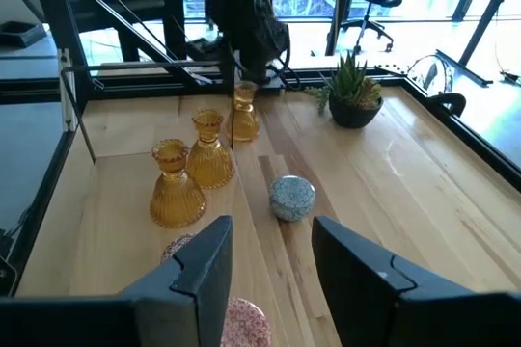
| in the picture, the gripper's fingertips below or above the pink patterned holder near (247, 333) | Above |
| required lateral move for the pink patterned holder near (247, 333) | Left |
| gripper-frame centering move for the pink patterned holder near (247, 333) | Left by 1.1 centimetres and down by 14.9 centimetres |
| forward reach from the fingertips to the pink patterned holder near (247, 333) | 9.1 centimetres |
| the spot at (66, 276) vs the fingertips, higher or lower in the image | Lower |
